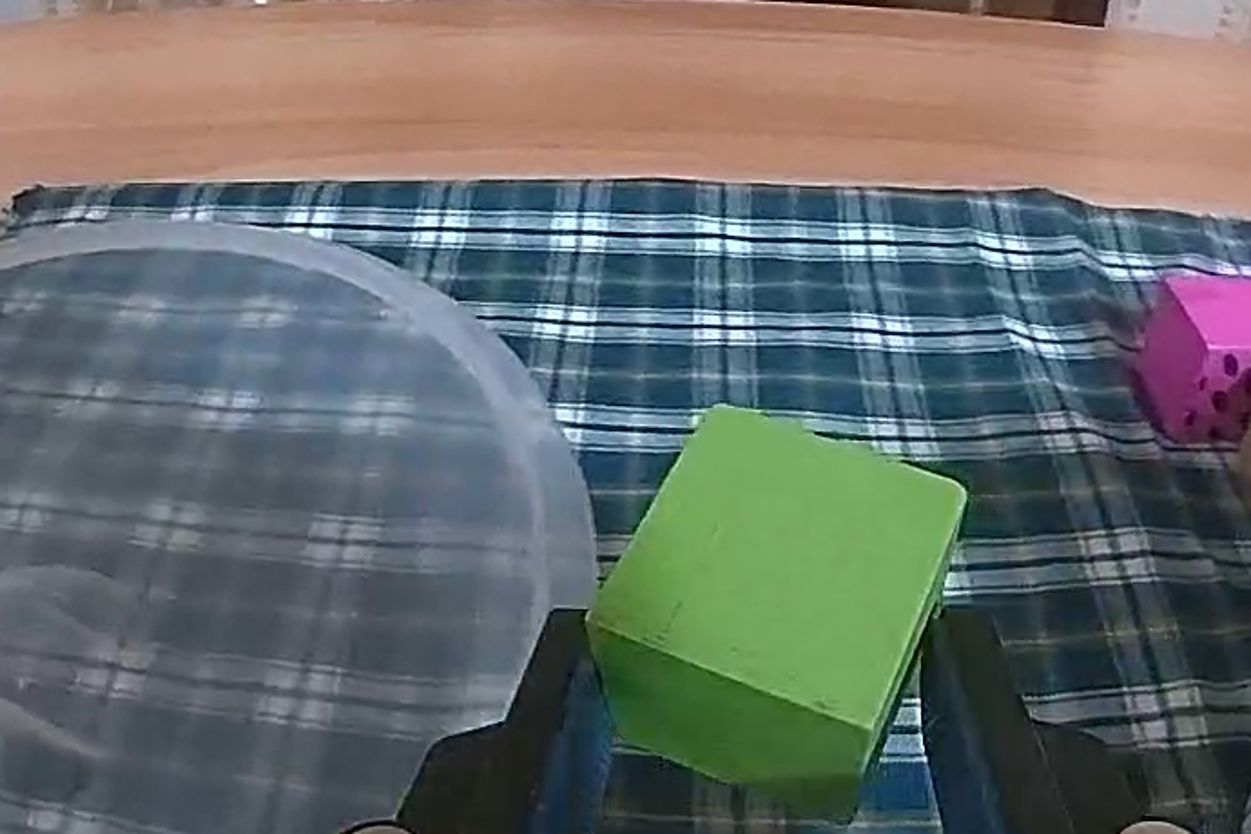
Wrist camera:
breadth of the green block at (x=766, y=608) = 1.2 inches.
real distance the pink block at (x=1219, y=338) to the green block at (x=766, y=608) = 6.6 inches.
